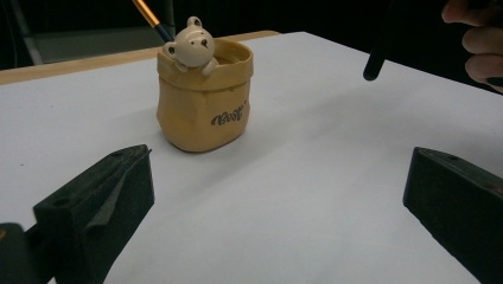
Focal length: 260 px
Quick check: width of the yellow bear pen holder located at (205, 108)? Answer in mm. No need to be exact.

roughly 73 millimetres

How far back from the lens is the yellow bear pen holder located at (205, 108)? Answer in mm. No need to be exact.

199 millimetres, roughly.

